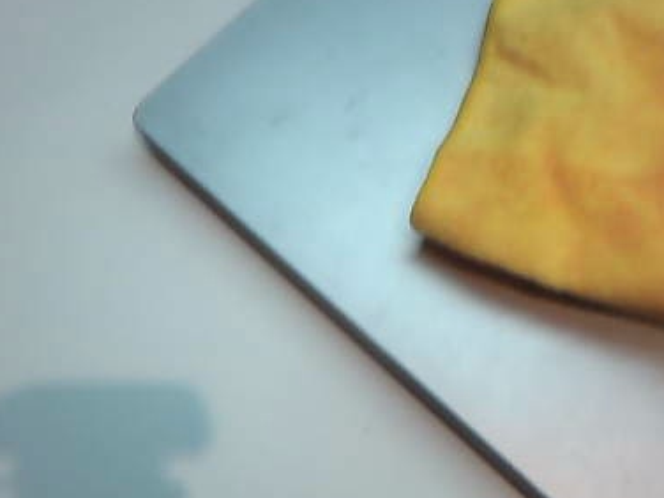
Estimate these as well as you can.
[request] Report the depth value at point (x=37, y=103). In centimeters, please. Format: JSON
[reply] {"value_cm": 39.7}
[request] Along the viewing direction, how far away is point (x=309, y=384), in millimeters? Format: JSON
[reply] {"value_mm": 335}
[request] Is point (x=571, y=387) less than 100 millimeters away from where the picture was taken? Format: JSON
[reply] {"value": false}
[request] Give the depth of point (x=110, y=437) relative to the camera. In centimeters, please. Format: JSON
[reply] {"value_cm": 33.3}
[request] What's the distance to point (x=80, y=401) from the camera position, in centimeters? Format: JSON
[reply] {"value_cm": 34.0}
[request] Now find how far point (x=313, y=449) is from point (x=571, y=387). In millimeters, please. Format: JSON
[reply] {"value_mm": 105}
